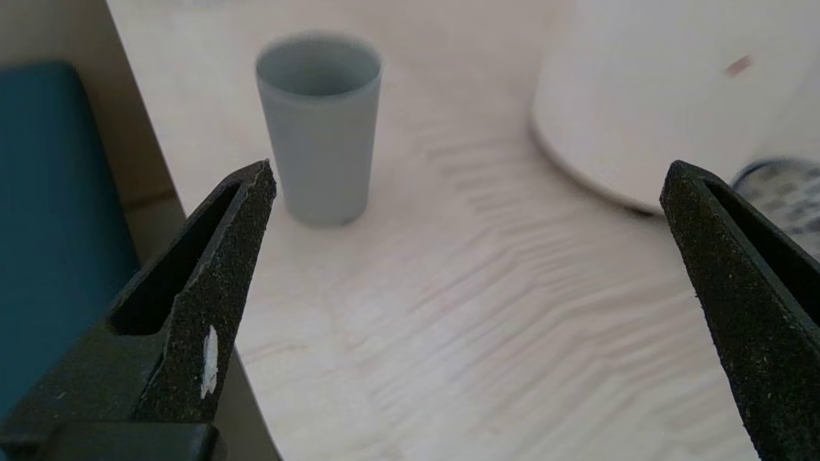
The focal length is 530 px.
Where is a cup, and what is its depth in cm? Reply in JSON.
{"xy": [318, 126], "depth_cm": 29.6}
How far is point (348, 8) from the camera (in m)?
0.61
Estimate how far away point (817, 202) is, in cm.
34.7
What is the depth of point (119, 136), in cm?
123.4
